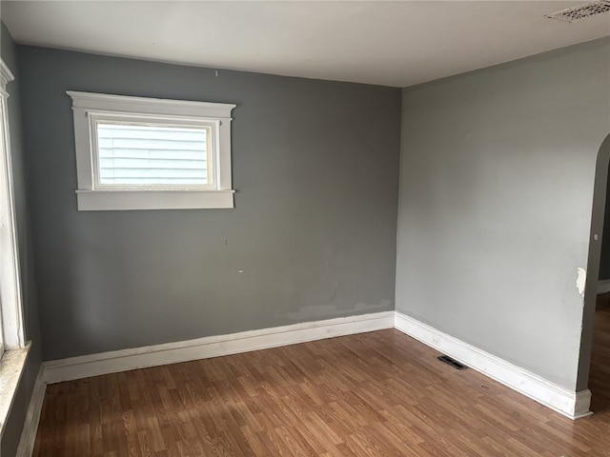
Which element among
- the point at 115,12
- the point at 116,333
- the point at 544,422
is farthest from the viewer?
the point at 116,333

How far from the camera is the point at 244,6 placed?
2.12 m

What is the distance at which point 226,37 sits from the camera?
2.64 m

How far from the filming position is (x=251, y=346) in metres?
3.79

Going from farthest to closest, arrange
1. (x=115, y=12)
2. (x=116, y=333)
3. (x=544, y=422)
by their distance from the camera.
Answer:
(x=116, y=333), (x=544, y=422), (x=115, y=12)

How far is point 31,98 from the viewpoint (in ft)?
9.60

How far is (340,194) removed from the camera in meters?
4.00

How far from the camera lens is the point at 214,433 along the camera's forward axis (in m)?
2.61

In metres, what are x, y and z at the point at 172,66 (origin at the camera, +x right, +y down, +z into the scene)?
(-0.99, -1.22, 3.29)

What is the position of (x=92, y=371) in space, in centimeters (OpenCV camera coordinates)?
(-159, 107, 329)

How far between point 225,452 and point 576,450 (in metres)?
1.96

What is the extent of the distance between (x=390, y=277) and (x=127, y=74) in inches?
115

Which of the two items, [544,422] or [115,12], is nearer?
[115,12]

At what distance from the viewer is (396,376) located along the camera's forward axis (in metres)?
3.36

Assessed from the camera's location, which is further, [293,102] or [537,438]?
[293,102]

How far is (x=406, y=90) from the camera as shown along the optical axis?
4109 millimetres

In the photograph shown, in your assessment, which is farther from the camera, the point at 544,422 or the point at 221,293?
the point at 221,293

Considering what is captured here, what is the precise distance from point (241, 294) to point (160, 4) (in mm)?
2291

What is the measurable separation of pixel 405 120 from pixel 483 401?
8.21 ft

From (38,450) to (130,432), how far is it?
470 millimetres

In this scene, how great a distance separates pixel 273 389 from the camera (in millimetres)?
3143

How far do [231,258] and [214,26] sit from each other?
1.83 meters

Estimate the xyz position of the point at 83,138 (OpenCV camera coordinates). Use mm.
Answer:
(-1549, -630, 3068)
